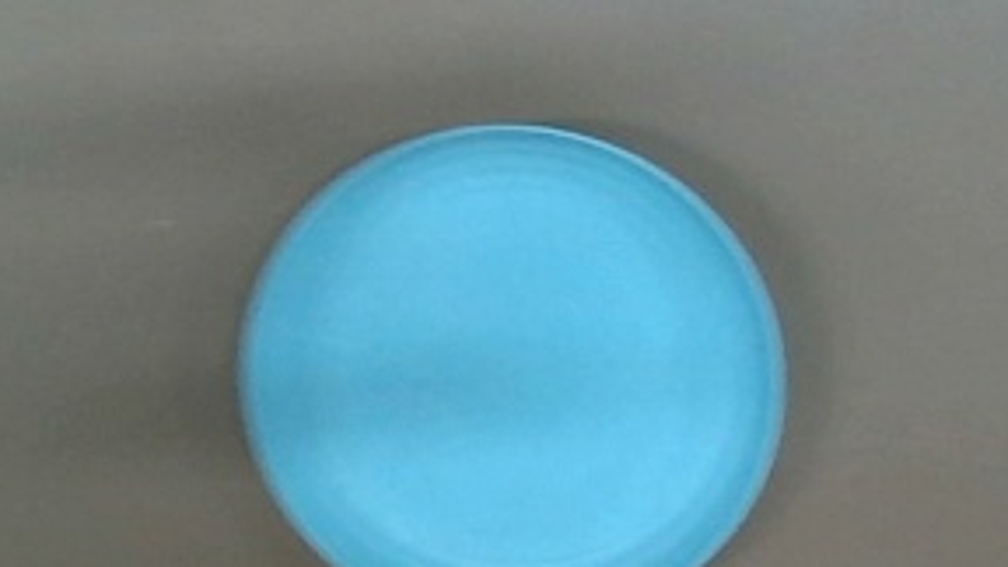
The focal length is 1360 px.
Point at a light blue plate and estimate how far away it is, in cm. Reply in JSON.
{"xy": [512, 379], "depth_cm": 52.0}
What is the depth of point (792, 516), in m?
0.54
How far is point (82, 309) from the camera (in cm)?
51.8
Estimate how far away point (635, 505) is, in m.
0.53
